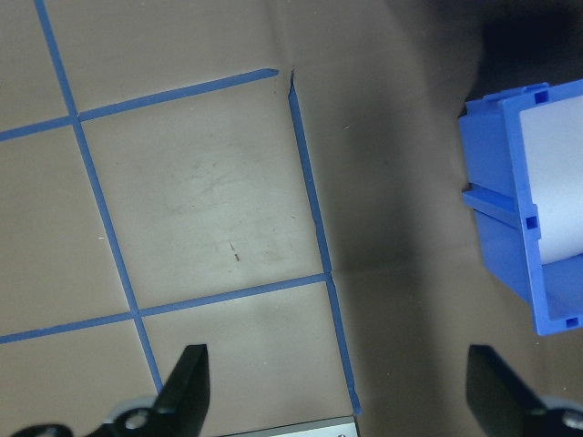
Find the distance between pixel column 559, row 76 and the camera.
I'd estimate 17.5 inches.
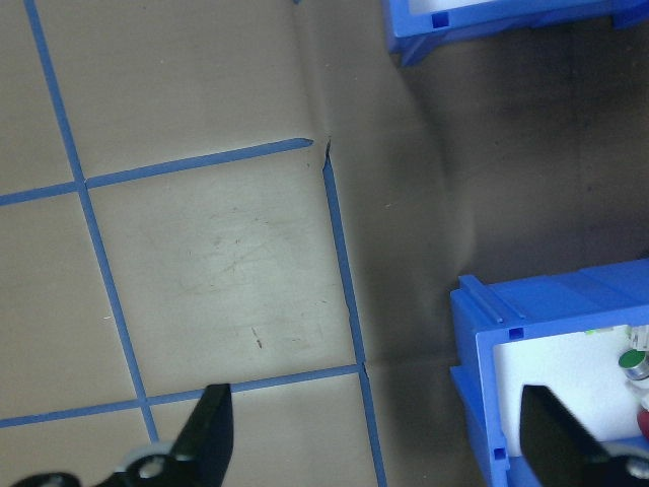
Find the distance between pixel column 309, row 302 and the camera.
I'd estimate 19.0 inches.
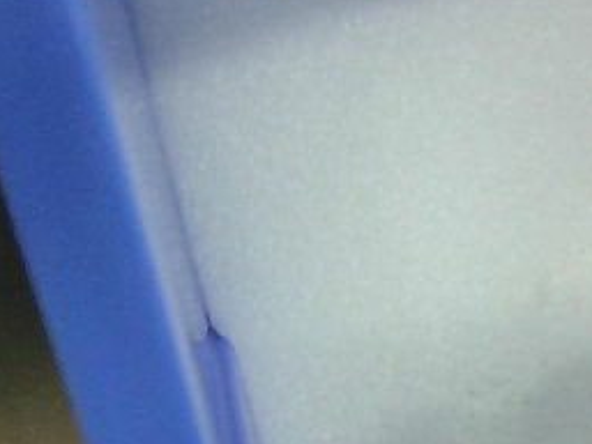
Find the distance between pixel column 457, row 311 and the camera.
I'd estimate 9.5 inches.
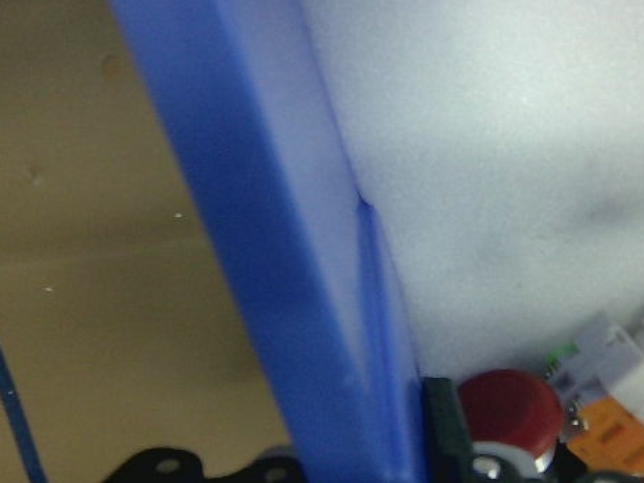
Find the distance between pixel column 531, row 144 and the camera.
I'd estimate 7.3 inches.
